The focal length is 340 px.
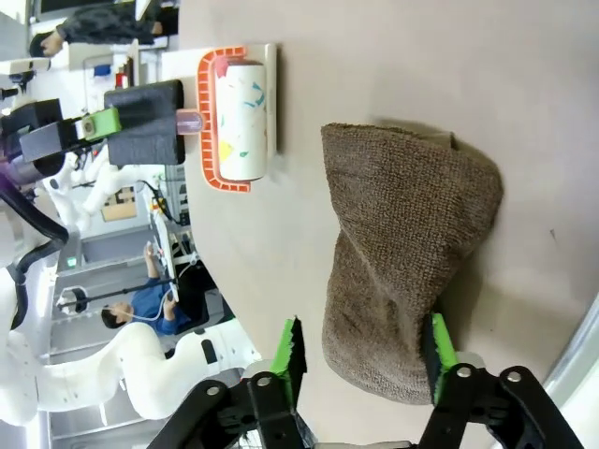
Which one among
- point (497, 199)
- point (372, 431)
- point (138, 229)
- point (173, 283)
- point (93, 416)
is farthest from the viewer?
point (138, 229)

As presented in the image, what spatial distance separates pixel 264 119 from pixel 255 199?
0.131 m

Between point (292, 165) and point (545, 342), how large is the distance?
244 mm

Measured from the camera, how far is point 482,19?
117 mm

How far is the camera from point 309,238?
0.999 feet

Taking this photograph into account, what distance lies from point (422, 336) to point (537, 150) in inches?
3.99

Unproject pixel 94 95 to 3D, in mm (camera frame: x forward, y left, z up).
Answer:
(4125, 2913, 2028)

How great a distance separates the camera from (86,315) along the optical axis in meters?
3.508

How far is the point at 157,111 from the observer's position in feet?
0.908

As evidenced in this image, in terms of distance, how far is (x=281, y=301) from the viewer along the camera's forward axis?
39.7 centimetres

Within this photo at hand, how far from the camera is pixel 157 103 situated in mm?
273

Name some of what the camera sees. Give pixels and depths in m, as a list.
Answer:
- cloth (399, 253): 0.158 m

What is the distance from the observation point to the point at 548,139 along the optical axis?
10.9cm

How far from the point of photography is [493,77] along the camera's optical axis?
0.123 m

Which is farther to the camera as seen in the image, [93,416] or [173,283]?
[93,416]

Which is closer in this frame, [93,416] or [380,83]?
[380,83]

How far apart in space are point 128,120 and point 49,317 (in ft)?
14.223

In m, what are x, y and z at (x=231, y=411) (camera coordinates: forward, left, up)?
(0.090, 0.018, -0.052)
